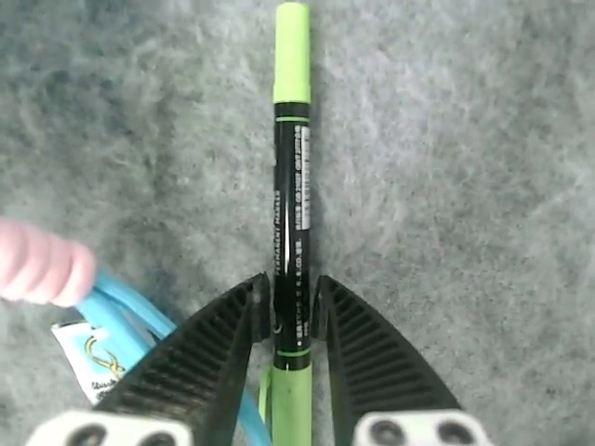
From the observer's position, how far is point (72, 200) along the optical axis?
0.418 feet

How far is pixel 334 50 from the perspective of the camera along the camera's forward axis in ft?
0.424

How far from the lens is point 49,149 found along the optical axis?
126 millimetres

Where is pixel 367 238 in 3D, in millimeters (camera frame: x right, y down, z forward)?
(20, 5, 133)

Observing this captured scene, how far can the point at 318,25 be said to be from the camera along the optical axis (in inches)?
5.08

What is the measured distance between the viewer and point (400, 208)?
0.133 meters

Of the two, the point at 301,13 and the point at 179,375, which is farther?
the point at 301,13

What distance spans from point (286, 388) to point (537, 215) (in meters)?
0.096

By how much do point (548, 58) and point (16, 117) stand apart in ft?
0.535

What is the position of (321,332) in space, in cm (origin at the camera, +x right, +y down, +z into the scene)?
(0.4, 3.1, 11.8)

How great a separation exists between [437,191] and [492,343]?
54 mm

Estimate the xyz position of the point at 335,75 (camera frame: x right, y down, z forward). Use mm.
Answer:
(9, -46, 130)

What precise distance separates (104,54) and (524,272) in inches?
5.83

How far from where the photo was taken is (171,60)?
0.418 ft

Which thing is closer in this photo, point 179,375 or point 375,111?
point 179,375

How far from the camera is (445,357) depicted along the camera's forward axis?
5.45 inches

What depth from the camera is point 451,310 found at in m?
0.137

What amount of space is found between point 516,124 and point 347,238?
2.54 inches

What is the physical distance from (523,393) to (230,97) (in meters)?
0.137

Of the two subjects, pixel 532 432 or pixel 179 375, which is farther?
pixel 532 432

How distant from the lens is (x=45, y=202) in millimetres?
126
